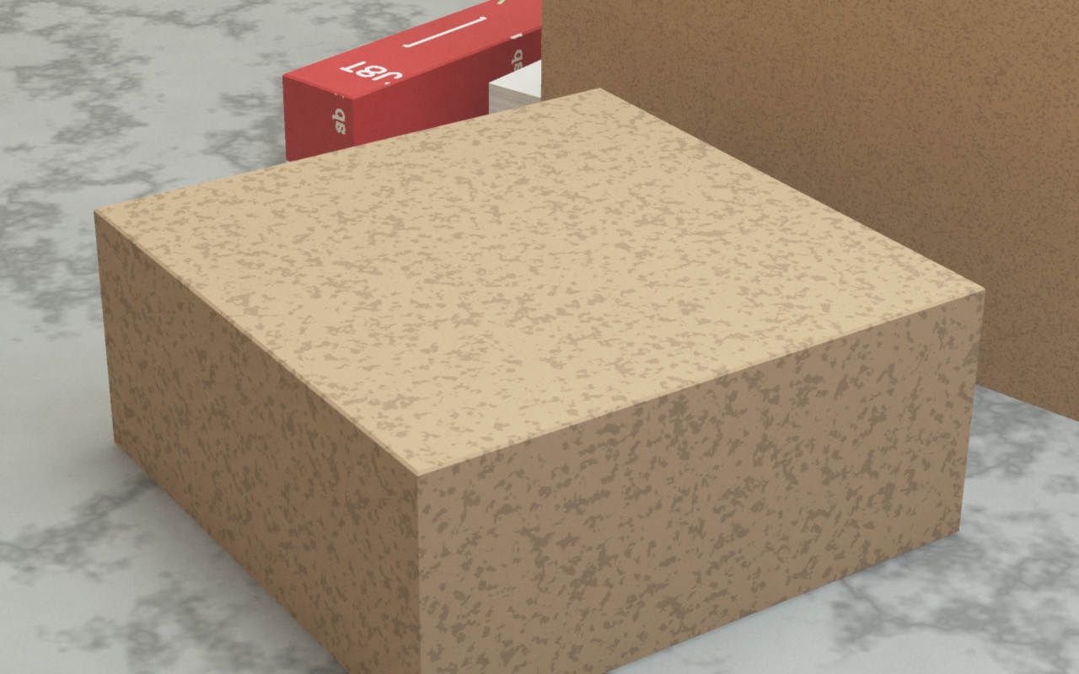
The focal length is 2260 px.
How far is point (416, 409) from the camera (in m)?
0.583
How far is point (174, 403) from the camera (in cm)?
67.9
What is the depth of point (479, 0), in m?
1.127
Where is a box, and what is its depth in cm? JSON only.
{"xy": [534, 387], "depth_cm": 59.4}
